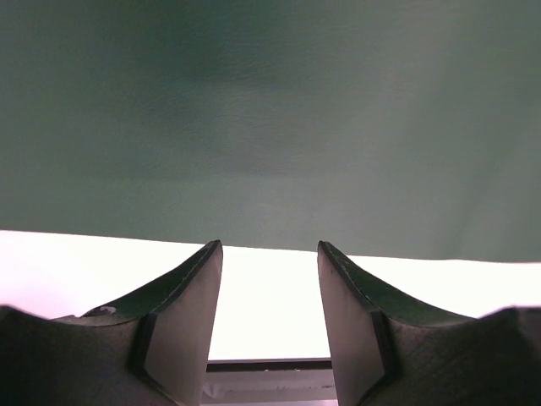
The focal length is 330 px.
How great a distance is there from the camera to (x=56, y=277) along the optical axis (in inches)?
9.48

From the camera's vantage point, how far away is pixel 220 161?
17.6 centimetres

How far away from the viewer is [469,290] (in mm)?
299

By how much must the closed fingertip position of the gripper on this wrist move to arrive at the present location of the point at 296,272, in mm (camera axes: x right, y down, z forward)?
(20, 33, 110)

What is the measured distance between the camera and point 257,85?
5.77 inches

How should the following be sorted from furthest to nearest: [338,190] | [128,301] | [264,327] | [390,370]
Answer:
[264,327]
[338,190]
[128,301]
[390,370]

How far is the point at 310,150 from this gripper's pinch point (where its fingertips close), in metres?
0.058

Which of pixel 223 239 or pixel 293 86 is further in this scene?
pixel 223 239

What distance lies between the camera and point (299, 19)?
130 millimetres

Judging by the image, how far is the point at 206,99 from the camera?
150 millimetres

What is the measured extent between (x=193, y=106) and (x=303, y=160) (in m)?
0.064

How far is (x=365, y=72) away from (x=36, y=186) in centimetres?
18.0

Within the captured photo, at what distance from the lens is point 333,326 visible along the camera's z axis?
0.111 m

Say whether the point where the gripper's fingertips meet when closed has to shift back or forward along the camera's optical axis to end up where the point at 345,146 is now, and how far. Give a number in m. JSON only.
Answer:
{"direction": "forward", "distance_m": 0.026}

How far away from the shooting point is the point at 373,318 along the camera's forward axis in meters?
0.069

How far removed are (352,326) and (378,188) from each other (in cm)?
12.8

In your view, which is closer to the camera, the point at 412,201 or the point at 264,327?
the point at 412,201

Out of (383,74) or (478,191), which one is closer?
(383,74)

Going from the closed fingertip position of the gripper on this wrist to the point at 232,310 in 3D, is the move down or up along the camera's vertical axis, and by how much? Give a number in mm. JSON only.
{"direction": "down", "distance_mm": 74}

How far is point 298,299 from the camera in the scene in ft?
0.950

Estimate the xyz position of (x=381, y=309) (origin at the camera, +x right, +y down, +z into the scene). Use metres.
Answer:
(0.024, 0.023, 0.074)

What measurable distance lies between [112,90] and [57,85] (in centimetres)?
2.2

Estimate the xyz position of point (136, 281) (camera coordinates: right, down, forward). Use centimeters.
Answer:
(-10.4, 5.6, 25.2)

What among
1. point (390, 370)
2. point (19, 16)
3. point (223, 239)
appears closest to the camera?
point (390, 370)

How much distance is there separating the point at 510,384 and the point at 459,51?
5.92 inches

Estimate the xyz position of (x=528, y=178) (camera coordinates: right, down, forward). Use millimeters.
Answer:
(158, -19, 202)

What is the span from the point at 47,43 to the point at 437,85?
16.8 cm
